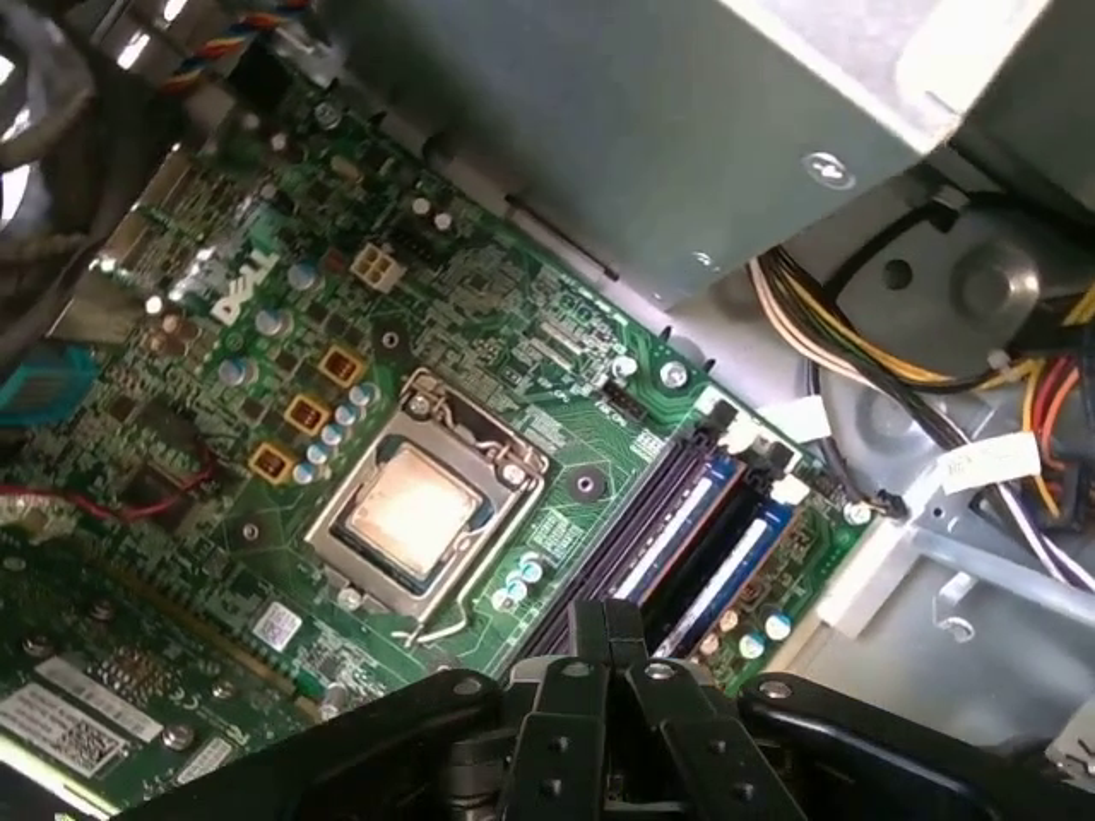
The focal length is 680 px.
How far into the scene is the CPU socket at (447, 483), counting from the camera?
Depth: 20.6 centimeters.
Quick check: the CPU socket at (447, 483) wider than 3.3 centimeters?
Yes
